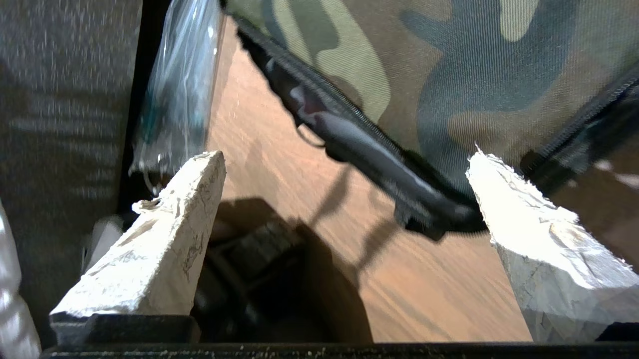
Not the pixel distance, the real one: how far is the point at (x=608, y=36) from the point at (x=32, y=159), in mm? approximately 790 mm
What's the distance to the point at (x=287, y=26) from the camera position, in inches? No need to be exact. approximately 11 in
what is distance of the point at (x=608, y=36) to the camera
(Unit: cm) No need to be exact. approximately 16 cm
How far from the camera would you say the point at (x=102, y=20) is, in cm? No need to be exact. approximately 52 cm
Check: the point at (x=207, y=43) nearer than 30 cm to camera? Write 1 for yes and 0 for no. 0
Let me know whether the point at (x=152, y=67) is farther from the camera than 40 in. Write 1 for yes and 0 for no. 0
